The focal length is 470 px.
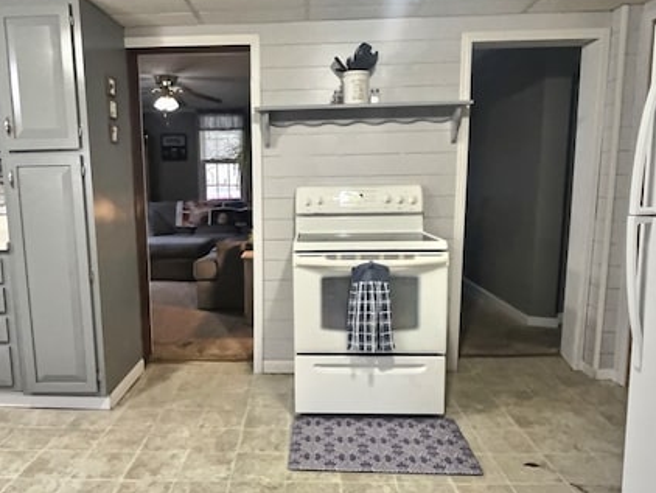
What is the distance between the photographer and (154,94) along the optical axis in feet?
18.6

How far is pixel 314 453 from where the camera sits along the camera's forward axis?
2.20 meters

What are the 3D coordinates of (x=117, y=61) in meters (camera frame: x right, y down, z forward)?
(-1.30, -1.13, 2.77)

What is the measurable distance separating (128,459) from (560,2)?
3329mm

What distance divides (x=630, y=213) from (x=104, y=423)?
2.56 metres

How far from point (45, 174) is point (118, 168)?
19.1 inches

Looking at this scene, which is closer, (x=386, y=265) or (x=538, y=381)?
(x=386, y=265)

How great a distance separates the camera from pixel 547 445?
7.78 ft

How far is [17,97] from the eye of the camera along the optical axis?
234 centimetres

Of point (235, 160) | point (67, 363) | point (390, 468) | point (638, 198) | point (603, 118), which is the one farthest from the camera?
point (235, 160)

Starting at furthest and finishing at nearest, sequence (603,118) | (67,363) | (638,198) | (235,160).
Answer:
1. (235,160)
2. (603,118)
3. (67,363)
4. (638,198)

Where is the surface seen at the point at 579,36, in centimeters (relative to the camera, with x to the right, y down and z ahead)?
(150, -127, 302)

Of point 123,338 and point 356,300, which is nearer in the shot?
point 356,300

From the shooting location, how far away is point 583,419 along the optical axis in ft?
8.68

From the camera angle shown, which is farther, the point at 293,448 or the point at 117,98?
the point at 117,98

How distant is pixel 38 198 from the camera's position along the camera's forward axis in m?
2.41

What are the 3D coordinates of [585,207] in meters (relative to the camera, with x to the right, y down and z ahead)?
(1.64, -0.25, 3.21)

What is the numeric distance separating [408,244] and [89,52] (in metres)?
1.97

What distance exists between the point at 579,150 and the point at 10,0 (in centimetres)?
347

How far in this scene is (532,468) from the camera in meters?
2.17

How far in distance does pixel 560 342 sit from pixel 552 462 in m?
1.70

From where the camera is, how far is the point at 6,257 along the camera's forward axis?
97.2 inches

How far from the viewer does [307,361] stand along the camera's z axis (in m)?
2.49
